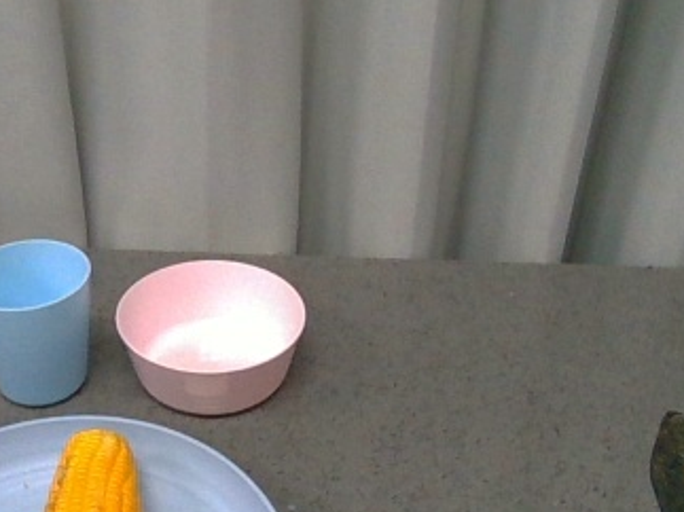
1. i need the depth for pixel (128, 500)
40.0cm
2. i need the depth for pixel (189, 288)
57.3cm
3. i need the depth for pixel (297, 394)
53.7cm
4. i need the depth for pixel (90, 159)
64.4cm
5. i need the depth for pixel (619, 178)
71.2cm
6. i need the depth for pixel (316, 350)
58.0cm
